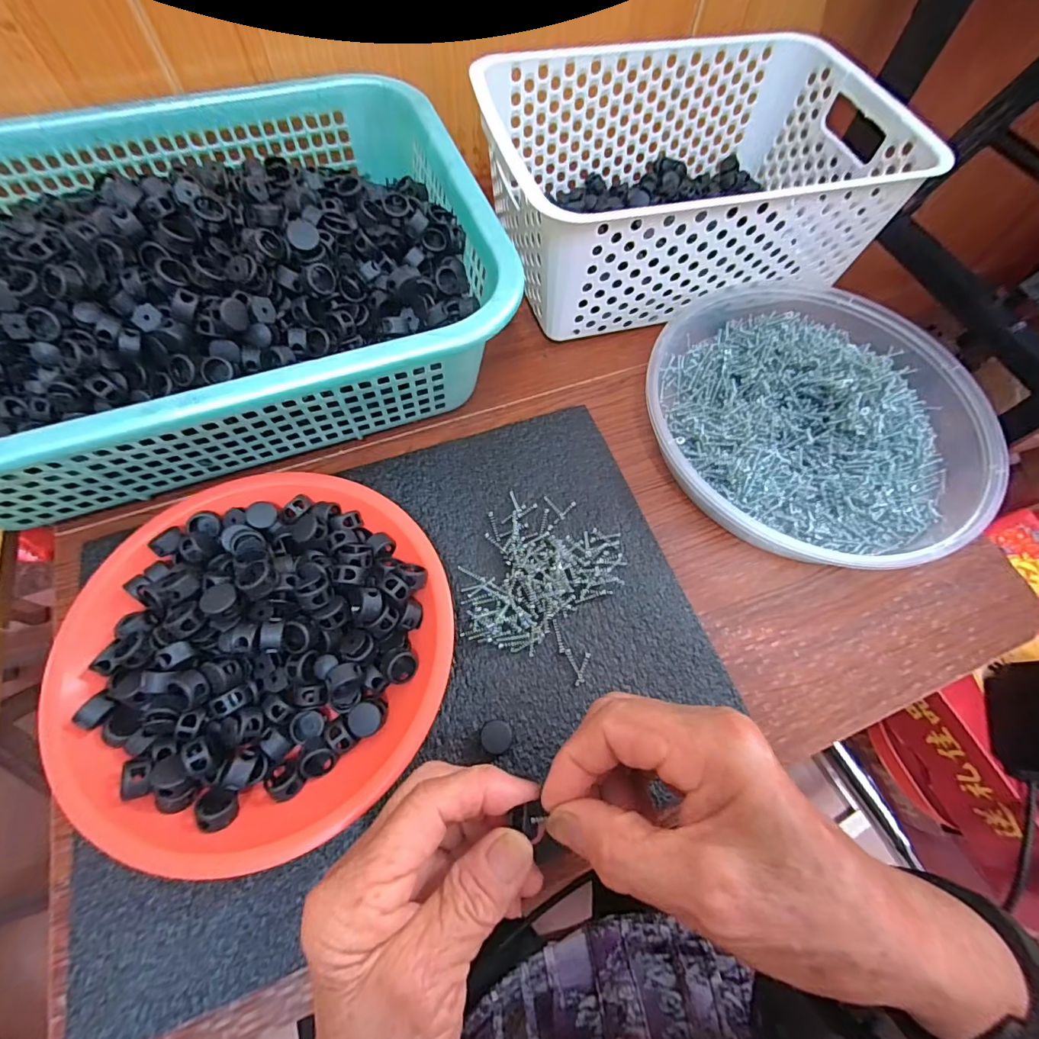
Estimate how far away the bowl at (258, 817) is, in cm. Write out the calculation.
Edges: (42, 677), (449, 675)
Actual span ≈ 21.2 cm
Apparent span = √((449 − 42)² + (677 − 675)²) = 407 px
Focal length ≈ 470 px
Depth = focal length × actual span / apparent span = 470 × 21.2 / 407 = 24.5 cm
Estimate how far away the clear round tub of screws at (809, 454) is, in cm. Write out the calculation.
Edges: (650, 425), (1001, 427)
Actual span ≈ 25.4 cm
Apparent span = √((1001 − 650)² + (427 − 425)²) = 351 px
Depth = focal length × actual span / apparent span = 470 × 25.4 / 351 = 34.0 cm
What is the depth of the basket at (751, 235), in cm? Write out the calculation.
Edges: (503, 227), (950, 148)
Actual span ≈ 36.8 cm
Apparent span = √((950 − 503)² + (227 − 148)²) = 454 px
Depth = focal length × actual span / apparent span = 470 × 36.8 / 454 = 38.1 cm
